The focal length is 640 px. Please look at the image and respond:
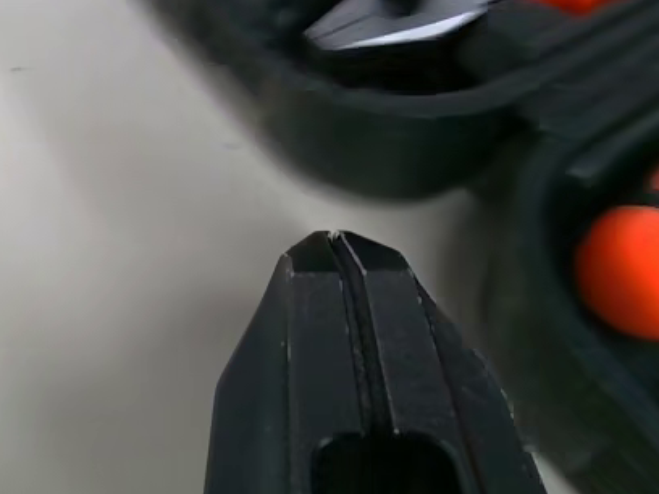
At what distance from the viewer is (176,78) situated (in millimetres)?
129

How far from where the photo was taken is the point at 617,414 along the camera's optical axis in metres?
0.076

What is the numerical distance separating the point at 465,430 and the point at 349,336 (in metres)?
0.015

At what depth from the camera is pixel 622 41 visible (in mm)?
111

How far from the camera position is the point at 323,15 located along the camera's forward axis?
0.115 meters

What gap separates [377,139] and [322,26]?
0.082 ft

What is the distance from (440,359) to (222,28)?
2.77 inches

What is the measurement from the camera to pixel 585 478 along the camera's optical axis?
0.299 ft

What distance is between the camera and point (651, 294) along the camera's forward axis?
91 mm

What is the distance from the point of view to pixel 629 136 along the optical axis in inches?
3.97

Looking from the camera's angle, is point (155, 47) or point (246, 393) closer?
point (246, 393)

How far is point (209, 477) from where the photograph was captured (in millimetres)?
57

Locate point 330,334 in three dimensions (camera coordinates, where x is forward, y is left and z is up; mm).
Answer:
(68, 0, -9)

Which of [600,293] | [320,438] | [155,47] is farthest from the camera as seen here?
[155,47]

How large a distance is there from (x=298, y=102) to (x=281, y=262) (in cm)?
3.1

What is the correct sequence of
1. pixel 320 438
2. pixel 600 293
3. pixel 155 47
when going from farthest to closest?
pixel 155 47 → pixel 600 293 → pixel 320 438

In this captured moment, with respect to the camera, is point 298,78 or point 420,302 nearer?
point 420,302

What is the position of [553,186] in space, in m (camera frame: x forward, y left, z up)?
(0.093, -0.032, 0.009)

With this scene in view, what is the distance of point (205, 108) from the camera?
0.410 ft

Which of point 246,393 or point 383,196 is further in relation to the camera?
point 383,196

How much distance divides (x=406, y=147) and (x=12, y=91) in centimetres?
7.8

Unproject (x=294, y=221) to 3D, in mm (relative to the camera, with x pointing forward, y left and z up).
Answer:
(114, 6, 5)
